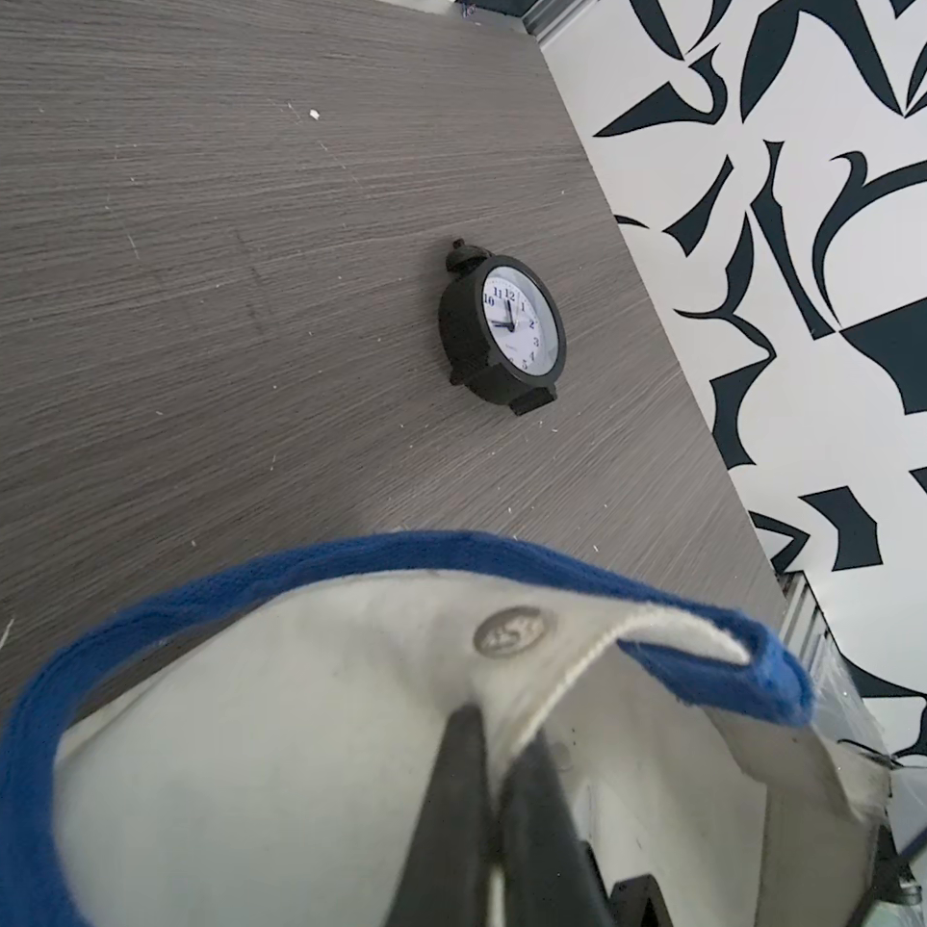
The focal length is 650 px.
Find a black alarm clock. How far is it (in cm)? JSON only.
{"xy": [500, 321], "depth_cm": 47.7}
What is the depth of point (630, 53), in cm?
77.3
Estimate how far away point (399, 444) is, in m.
0.42
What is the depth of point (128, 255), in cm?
33.7
